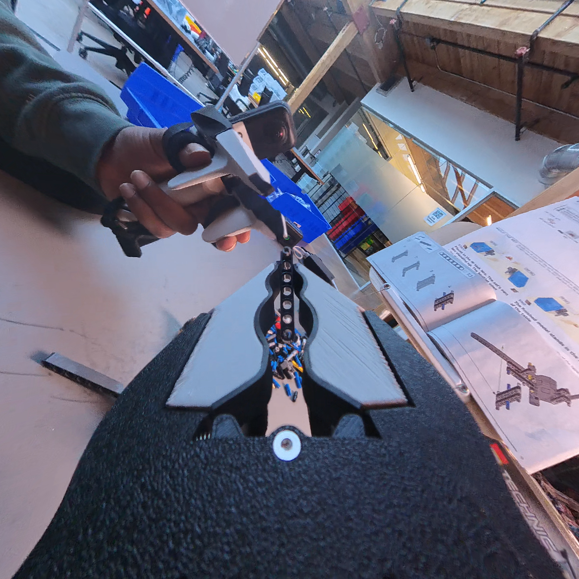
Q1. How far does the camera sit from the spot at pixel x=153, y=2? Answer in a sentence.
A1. I'd say 1.86 metres.

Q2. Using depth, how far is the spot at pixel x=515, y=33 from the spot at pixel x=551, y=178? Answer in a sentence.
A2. My estimate is 1.60 metres.

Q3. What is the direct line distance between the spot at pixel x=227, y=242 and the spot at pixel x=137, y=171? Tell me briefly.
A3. Best guess: 0.09 metres.

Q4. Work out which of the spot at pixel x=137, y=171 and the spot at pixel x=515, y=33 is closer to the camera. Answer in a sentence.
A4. The spot at pixel x=137, y=171 is nearer the lens.

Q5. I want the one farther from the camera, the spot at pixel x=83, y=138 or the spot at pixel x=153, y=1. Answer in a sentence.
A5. The spot at pixel x=153, y=1 is more distant.

